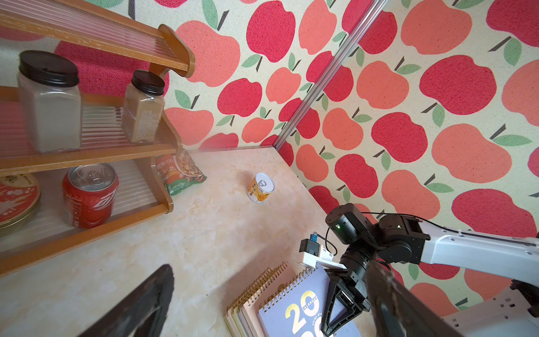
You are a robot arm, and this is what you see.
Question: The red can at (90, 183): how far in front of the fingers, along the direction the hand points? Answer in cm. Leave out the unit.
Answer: 17.4

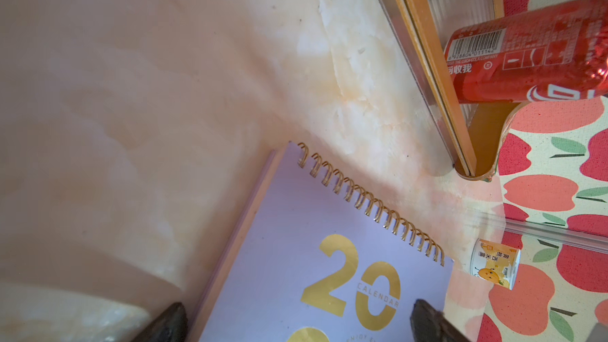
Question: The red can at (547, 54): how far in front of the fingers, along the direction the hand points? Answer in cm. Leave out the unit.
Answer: 12.0

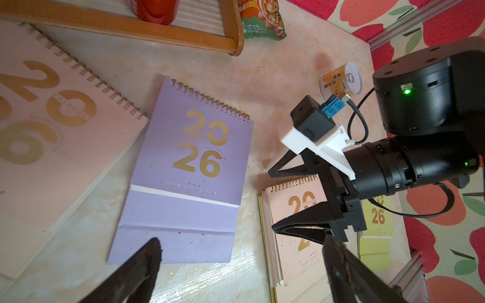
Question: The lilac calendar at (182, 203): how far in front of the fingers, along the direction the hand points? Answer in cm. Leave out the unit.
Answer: 10.8

